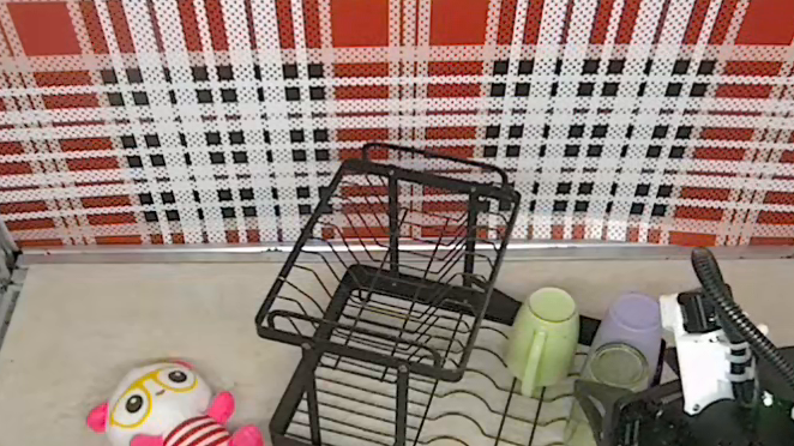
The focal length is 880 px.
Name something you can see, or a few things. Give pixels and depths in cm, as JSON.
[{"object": "white mug green handle", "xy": [542, 342], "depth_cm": 99.1}, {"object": "tall green glass cup", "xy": [603, 361], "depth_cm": 91.6}, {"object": "black wire dish rack", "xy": [405, 375], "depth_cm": 81.3}]
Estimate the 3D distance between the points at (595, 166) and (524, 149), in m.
0.104
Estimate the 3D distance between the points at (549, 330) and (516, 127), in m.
0.301
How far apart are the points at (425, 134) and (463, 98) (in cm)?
7.5
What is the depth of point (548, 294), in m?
1.014
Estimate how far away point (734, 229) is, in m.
1.250
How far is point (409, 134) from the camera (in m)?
1.150
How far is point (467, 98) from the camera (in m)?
1.108
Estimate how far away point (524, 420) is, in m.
1.033
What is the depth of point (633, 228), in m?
1.274
